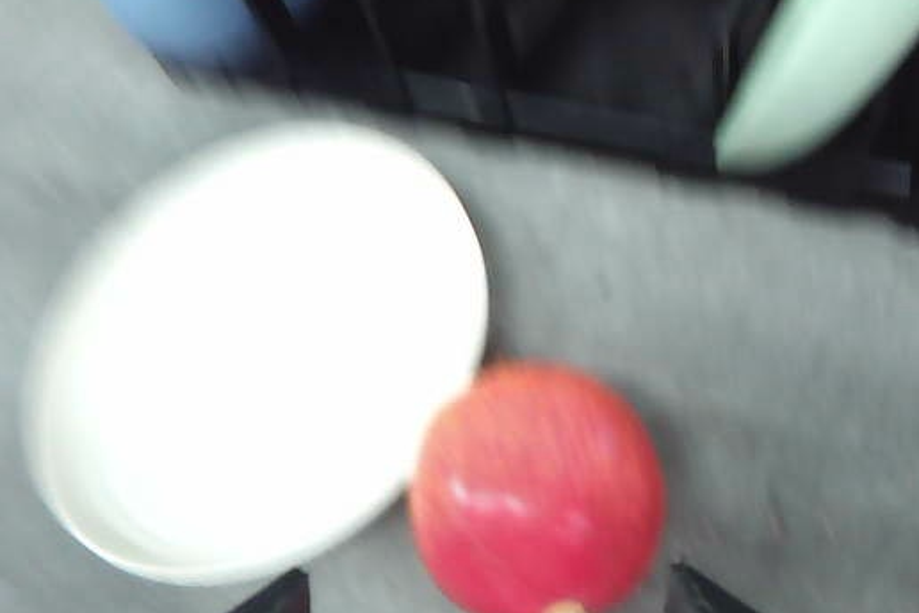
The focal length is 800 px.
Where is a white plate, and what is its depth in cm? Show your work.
Position in the image: (250, 353)
Edges: (117, 564), (393, 140)
Size in pixels = sqrt((393 - 117)^2 + (564 - 140)^2) = 506 px
Physical size ≈ 20.2 cm
Depth = focal length * physical size / size in pixels = 800 * 20.2 / 506 = 31.9 cm
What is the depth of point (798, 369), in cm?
27.7
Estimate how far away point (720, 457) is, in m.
0.273
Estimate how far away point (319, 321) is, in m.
0.349
